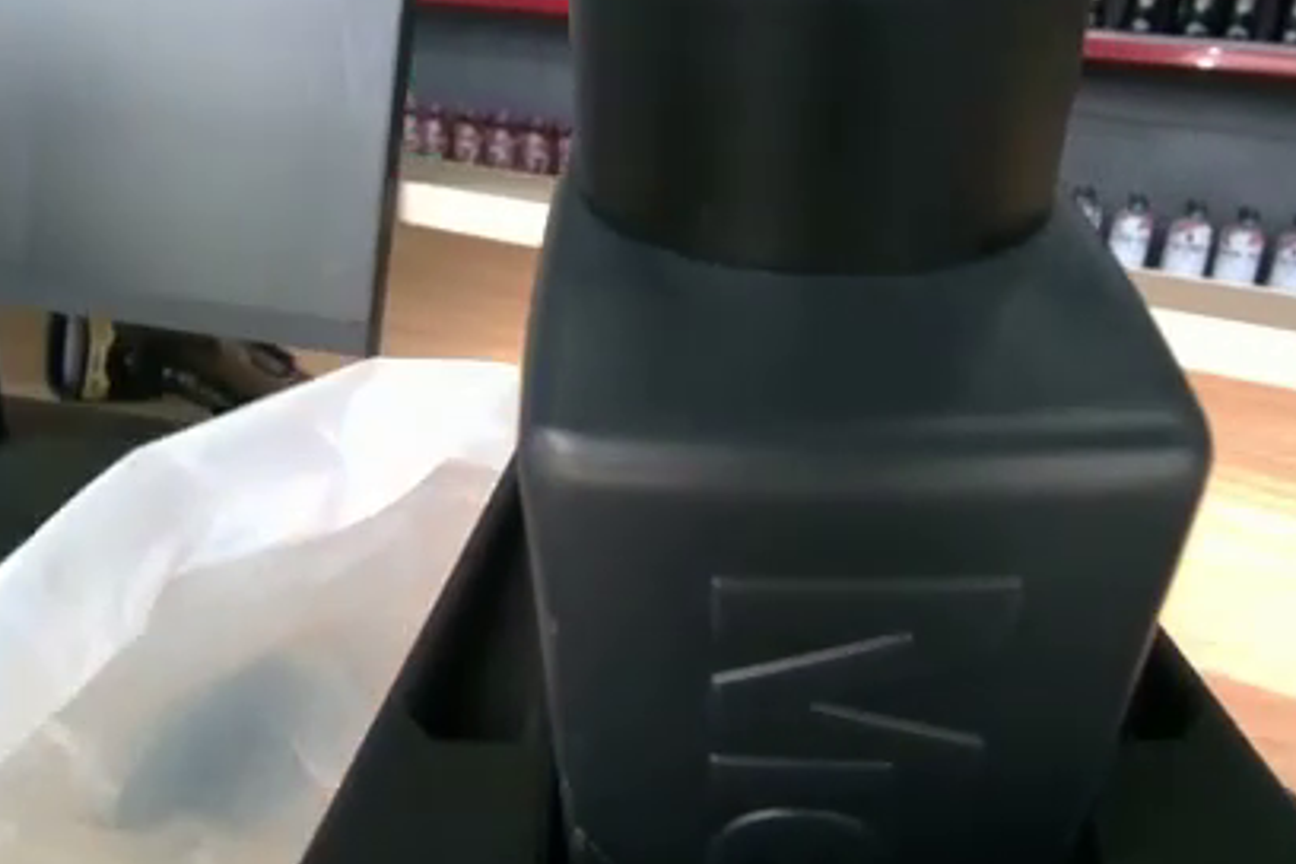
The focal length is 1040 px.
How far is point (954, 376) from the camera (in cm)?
5.5
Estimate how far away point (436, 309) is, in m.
0.561
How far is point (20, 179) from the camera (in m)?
0.478
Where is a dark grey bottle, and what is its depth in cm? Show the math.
Position in the image: (868, 439)
Endpoints: (525, 412), (1202, 412)
Size in pixels = 1202 - 525 = 677 px
True size ≈ 3.6 cm
Distance = focal length × true size / size in pixels = 1040 × 3.6 / 677 = 5.5 cm
